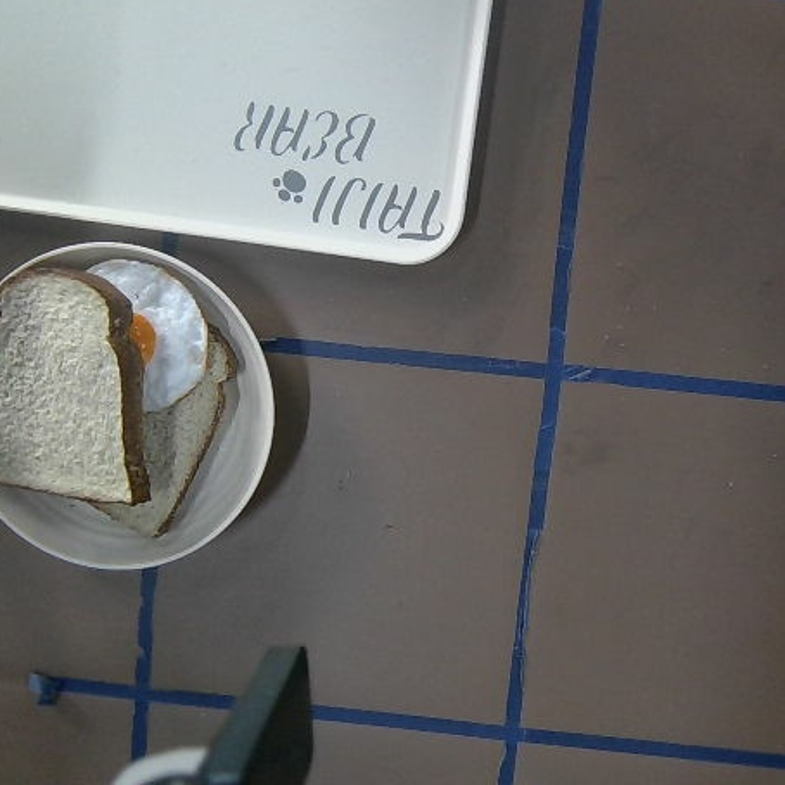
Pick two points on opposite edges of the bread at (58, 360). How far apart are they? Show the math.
Actual span ≈ 13.3 cm
Edge pixels: (54, 269), (65, 494)
Apparent span = √((65 - 54)² + (494 - 269)²) = 225 px
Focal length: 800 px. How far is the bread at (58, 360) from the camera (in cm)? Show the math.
Distance from the camera = focal length · actual span / apparent span = 800 · 13.3 / 225 = 47.3 cm
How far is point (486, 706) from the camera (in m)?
0.522
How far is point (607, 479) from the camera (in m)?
0.505
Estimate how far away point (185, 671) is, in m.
0.527
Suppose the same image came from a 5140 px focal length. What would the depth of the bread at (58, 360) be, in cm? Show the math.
Distance from the camera = focal length · actual span / apparent span = 5140 · 13.3 / 225 = 303.8 cm
